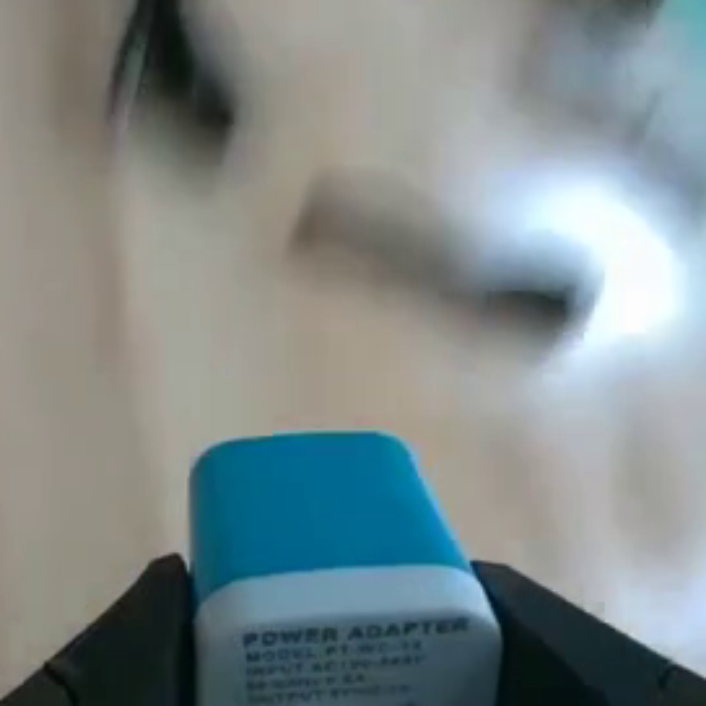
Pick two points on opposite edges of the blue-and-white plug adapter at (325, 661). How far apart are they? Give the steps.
Physical span ≈ 3.0 cm
Endpoints: (198, 666), (499, 656)
Span in the image = sqrt((499 - 198)^2 + (666 - 656)^2) = 301 px
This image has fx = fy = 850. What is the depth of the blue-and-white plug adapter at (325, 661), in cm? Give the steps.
Distance = focal length * physical span / span in the image = 850 * 3.0 / 301 = 8.5 cm
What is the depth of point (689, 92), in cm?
40.1
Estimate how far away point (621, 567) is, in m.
0.27
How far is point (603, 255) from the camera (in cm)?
32.6
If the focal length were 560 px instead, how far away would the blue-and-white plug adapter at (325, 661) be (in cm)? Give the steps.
Distance = focal length * physical span / span in the image = 560 * 3.0 / 301 = 5.6 cm
